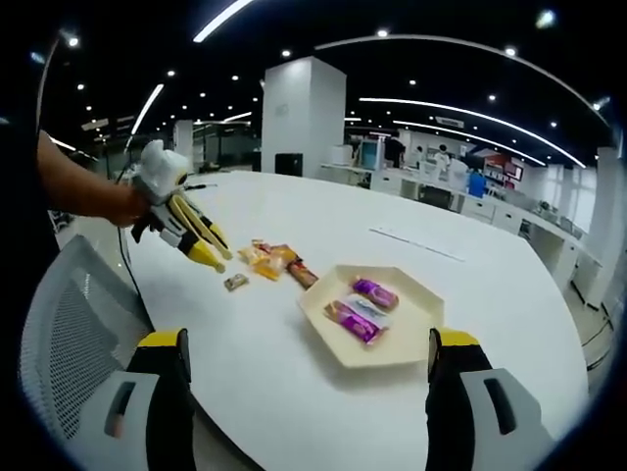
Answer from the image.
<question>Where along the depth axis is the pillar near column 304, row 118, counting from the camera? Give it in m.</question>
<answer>Its depth is about 2.55 meters.</answer>
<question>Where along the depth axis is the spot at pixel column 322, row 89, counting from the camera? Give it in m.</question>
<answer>2.52 meters or so.</answer>
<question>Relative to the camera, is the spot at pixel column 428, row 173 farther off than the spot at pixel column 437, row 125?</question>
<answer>No.</answer>
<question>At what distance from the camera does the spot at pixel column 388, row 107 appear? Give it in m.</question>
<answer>Maybe 4.78 meters.</answer>
